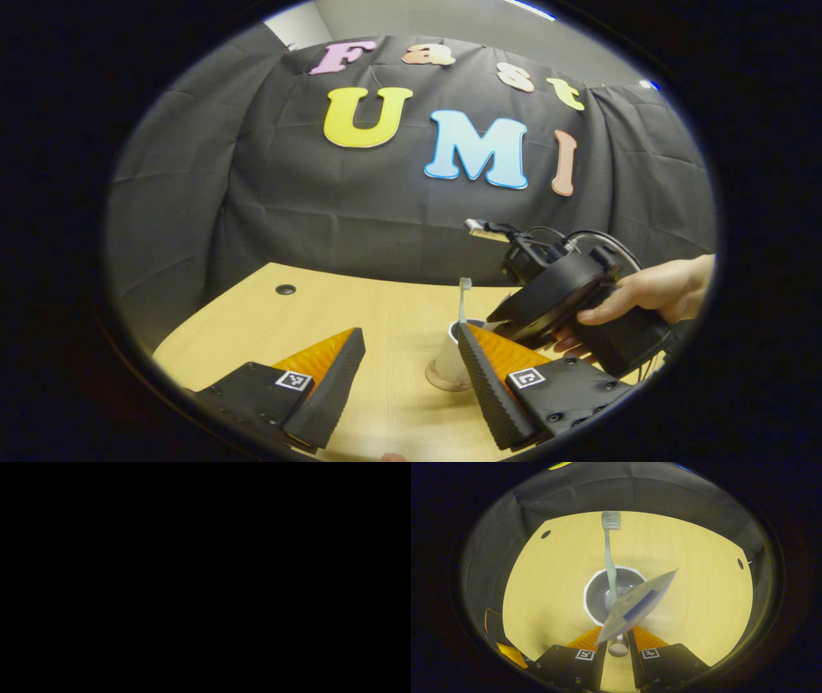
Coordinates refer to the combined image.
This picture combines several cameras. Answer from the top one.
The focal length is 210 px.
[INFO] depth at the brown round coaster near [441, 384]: 0.279 meters.
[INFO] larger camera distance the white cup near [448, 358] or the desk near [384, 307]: The desk.
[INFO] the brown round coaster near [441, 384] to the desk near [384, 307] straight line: 0.318 meters.
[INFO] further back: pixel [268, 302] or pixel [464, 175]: Pixel [464, 175].
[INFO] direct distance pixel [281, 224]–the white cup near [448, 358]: 0.811 meters.
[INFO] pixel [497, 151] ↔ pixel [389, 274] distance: 0.731 meters.
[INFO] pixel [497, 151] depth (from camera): 0.740 meters.
